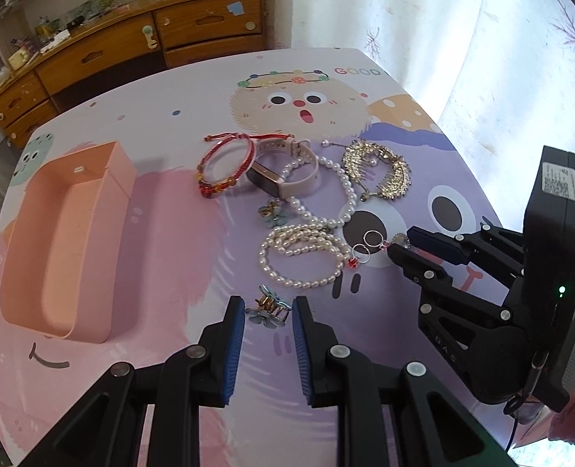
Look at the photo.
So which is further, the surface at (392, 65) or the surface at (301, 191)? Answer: the surface at (392, 65)
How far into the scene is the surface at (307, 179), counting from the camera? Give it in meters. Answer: about 0.204m
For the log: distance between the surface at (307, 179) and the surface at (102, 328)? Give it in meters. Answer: about 0.206m
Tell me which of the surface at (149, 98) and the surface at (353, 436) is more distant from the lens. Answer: the surface at (149, 98)
